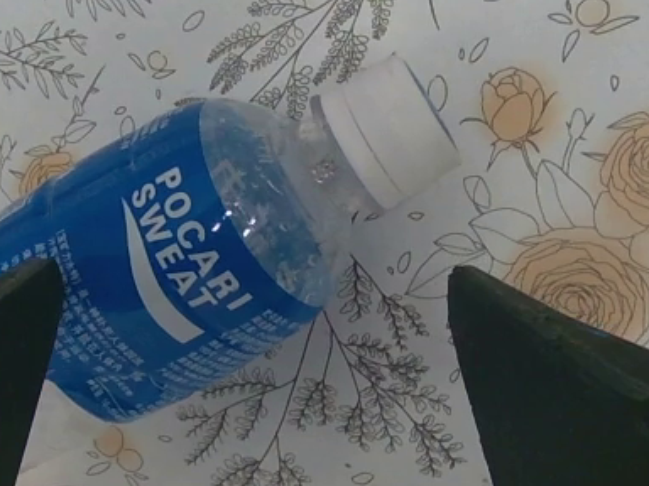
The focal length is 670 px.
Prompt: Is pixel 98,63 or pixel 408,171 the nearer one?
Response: pixel 408,171

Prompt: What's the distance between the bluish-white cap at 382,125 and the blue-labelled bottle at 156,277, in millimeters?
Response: 59

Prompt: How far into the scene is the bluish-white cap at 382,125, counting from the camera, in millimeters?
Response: 142

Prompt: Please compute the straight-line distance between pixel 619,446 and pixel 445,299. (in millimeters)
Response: 111

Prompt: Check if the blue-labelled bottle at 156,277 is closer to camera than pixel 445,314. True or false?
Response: true

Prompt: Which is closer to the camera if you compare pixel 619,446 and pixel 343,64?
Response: pixel 619,446

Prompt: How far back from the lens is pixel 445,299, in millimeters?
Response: 195

